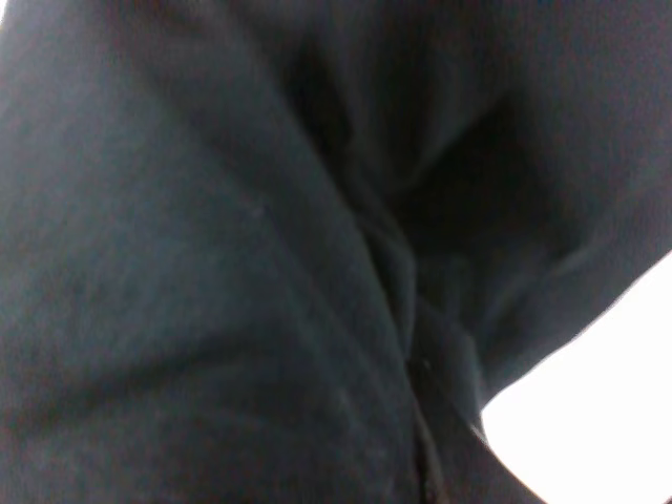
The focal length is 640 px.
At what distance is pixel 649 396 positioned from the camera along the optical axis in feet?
0.91

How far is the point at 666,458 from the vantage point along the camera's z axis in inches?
11.51

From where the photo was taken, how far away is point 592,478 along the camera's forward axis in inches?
11.22

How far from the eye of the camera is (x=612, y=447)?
28.2cm

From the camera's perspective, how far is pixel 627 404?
0.28m

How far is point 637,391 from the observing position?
274mm

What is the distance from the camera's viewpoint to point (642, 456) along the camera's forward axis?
0.29m

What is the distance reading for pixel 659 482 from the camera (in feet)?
0.97
